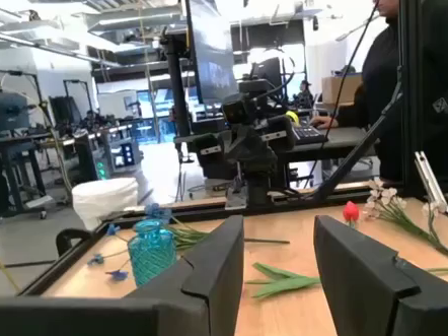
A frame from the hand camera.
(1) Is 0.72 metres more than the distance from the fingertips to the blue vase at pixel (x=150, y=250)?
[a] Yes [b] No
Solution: [a] Yes
